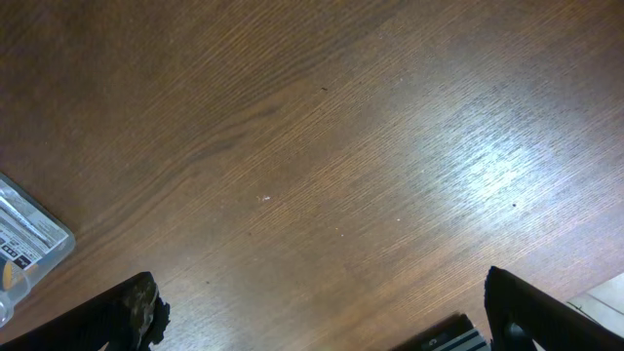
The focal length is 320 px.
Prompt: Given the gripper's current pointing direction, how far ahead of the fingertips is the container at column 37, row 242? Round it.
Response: 15 centimeters

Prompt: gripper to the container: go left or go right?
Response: left

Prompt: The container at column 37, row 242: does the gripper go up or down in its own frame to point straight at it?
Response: down

